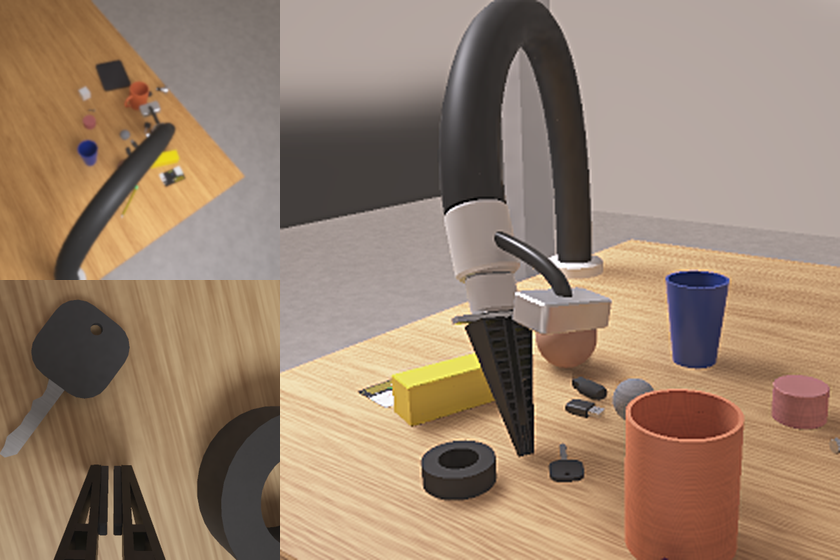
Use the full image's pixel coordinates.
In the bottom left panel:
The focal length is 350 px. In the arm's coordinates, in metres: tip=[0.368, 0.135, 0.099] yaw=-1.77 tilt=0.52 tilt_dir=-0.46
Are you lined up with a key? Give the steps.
Key: at (72, 361)
Spot straight below the gripper: (109, 468)
Error right in the picture ≈ -0.013 m
Error up in the picture ≈ 0.036 m
Picture right, in the arm's axes = (cos(yaw), sin(yaw)) = (cos(-1.77), sin(-1.77)) = (-0.198, -0.980)
Picture up, in the arm's axes = (-sin(yaw), cos(yaw)) = (0.980, -0.198)
Move = error right × picture right + error up × picture up = -0.013 × (-0.198, -0.980) + 0.036 × (0.980, -0.198) = (0.038, 0.006) m
New position = tip + move = (0.368, 0.135) + (0.038, 0.006) = (0.406, 0.141) m
Length of the move = √(0.038² + 0.006²) = 0.038 m
Lined up (within 0.02 m)? 0.038 ≥ 0.02, so no
